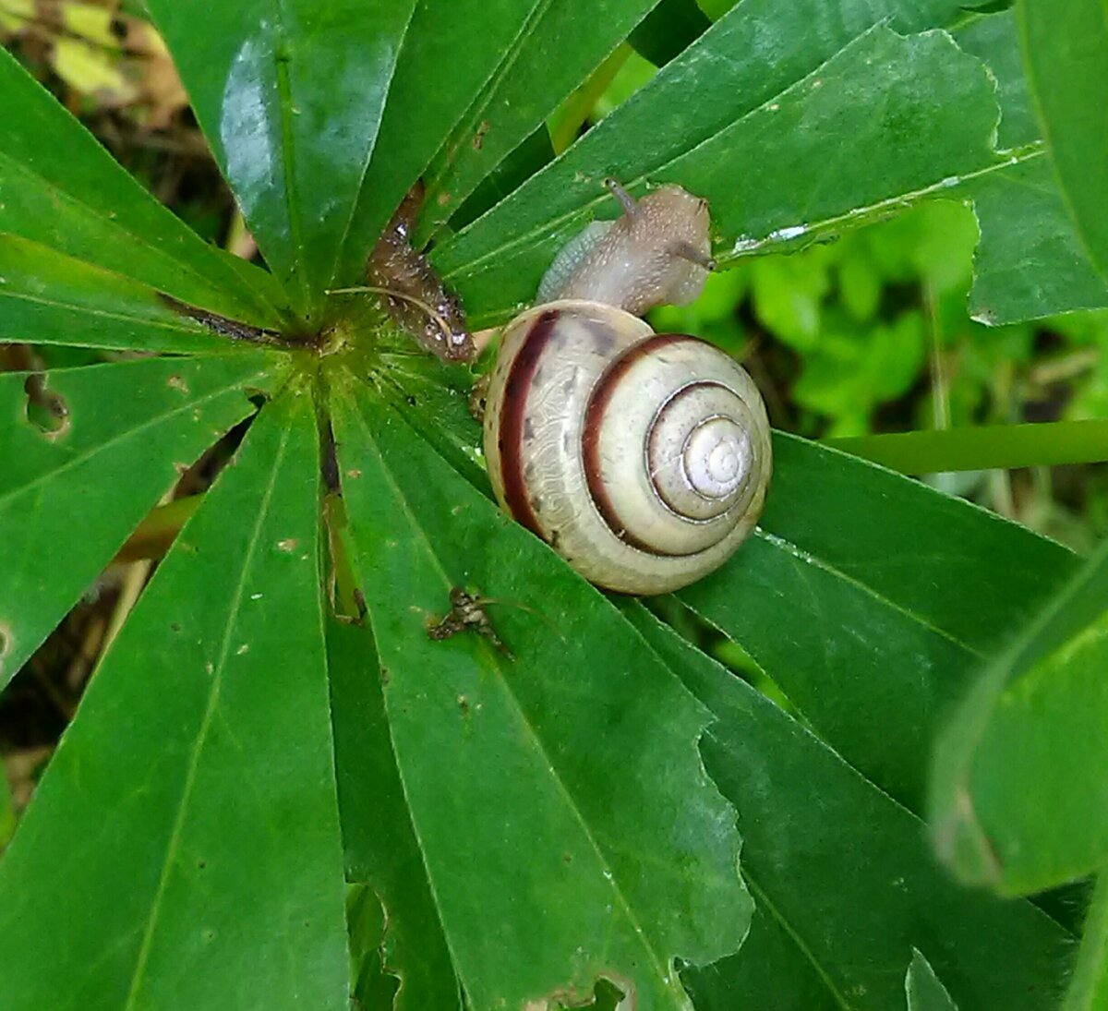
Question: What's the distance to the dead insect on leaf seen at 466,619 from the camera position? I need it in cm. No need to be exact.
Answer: 12 cm.

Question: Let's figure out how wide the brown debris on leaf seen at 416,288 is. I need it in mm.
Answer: 4 mm.

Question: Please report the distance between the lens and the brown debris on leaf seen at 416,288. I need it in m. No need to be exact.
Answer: 0.13 m.

